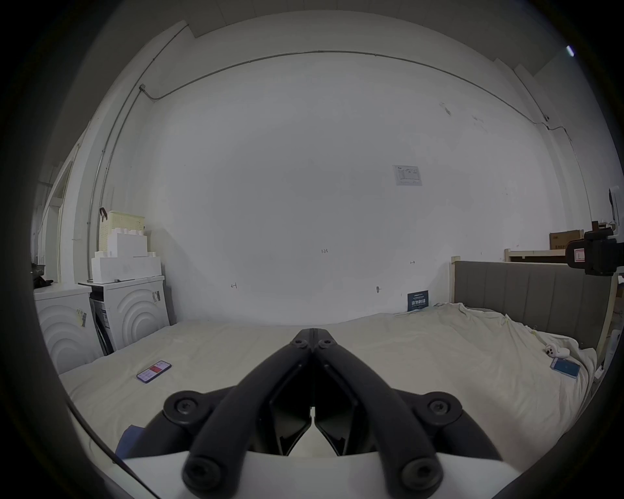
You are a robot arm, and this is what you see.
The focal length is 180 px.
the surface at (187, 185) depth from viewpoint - 123.5 centimeters.
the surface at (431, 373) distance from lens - 44.5 centimeters.
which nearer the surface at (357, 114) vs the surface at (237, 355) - The surface at (237, 355).
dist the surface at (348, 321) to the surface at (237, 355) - 70.7 centimeters.
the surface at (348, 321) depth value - 111.8 centimeters.
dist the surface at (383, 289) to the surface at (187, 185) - 172.2 centimeters.
